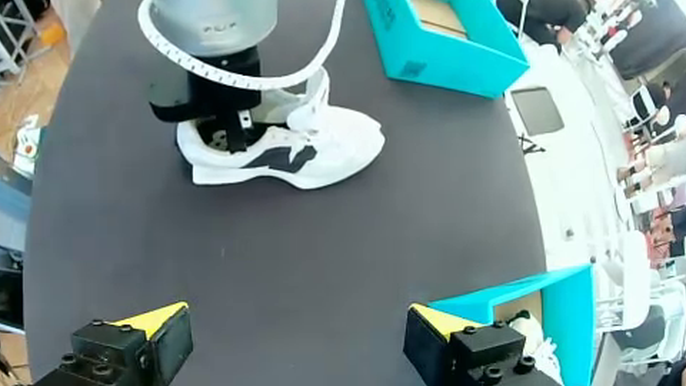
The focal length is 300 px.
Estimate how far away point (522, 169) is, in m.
0.528
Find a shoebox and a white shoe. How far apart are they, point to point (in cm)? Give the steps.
Shoebox: at (442, 35), depth ≈ 40.3 cm
White shoe: at (325, 145), depth ≈ 38.5 cm
Difference in the image plane ≈ 28.6 cm
Depth difference = 40.3 - 38.5 = 1.8 cm
Total distance = √(difference in the image plane² + depth difference²) = √(28.6² + 1.8²) = 28.7 cm
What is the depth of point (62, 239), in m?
0.354
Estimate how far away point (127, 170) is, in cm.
40.3
